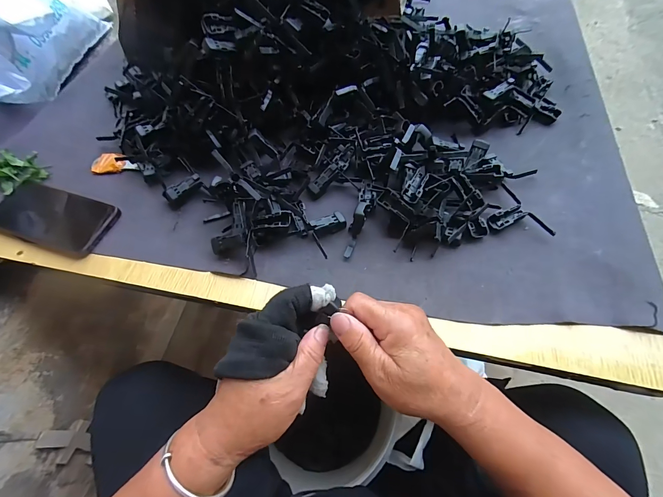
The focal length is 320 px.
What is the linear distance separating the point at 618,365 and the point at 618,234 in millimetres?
151

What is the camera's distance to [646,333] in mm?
304

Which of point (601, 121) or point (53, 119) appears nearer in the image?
point (601, 121)

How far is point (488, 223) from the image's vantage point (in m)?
0.373

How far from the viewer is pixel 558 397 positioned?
1.166 ft

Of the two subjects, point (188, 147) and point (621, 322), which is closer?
point (621, 322)

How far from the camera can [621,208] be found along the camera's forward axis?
374mm

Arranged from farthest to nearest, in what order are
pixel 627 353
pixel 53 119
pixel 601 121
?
1. pixel 53 119
2. pixel 601 121
3. pixel 627 353

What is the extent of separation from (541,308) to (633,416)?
660 mm

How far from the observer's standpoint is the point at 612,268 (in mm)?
336

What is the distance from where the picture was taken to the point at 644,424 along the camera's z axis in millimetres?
684

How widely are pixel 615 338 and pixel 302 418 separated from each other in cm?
54.4

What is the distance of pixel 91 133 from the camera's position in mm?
515

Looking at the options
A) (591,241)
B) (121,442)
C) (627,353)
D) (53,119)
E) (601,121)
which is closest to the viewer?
(627,353)

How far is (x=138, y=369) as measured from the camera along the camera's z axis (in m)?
0.429

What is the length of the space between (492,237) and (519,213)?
0.044 meters

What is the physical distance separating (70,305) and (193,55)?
1.522 feet

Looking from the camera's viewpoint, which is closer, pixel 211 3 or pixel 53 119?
pixel 211 3

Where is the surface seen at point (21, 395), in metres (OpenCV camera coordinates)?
(-0.490, 0.232, 0.498)

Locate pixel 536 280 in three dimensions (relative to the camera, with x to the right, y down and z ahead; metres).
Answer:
(0.219, 0.034, 0.338)

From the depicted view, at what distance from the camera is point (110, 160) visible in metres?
0.458

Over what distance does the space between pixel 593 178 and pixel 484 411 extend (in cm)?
34.4

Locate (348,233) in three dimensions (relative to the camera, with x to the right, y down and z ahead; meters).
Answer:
(0.020, -0.018, 0.386)
